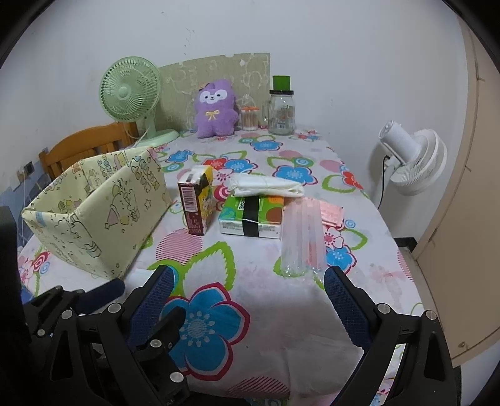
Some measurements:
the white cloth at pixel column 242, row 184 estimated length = 9.0 cm.
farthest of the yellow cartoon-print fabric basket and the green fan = The green fan.
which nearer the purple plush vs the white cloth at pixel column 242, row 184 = The white cloth.
